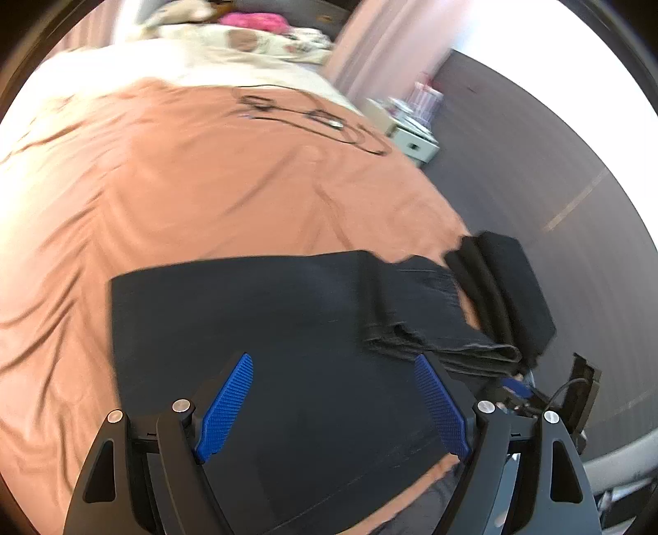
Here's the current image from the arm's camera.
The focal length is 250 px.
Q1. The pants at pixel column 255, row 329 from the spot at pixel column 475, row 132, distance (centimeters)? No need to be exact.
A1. 153 centimeters

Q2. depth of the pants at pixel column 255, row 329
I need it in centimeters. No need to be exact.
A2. 21 centimeters

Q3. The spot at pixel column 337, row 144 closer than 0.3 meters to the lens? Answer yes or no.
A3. No

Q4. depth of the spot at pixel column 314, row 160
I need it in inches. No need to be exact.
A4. 17 inches

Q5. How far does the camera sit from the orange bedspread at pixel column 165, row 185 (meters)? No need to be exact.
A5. 0.27 meters

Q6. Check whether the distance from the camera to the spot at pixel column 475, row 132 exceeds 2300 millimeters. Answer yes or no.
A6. No

